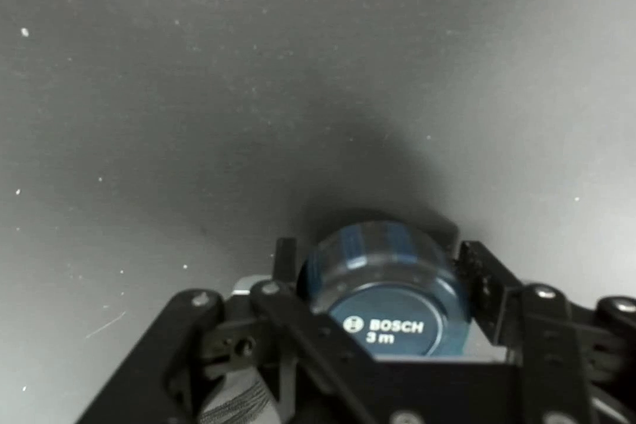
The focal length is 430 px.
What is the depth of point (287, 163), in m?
0.17
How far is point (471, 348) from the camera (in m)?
0.20
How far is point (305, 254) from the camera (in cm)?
18.2
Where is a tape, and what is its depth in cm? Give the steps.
Position in the image: (384, 294)
Edge pixels: (304, 290), (461, 287)
Apparent size = √((461 - 304)² + (290 - 287)²) = 157 px
Actual size ≈ 5.2 cm
Depth = focal length × actual size / apparent size = 430 × 5.2 / 157 = 14.2 cm
